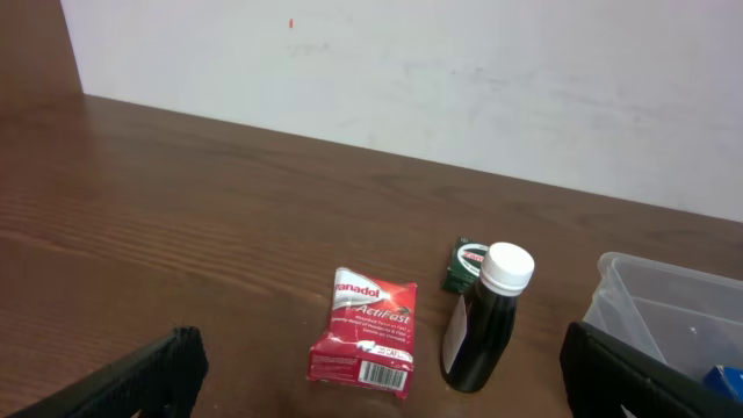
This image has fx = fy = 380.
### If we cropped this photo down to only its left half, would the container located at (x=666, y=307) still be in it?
no

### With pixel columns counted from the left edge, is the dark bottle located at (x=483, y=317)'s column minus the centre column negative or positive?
positive

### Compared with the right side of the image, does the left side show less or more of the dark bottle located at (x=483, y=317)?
less

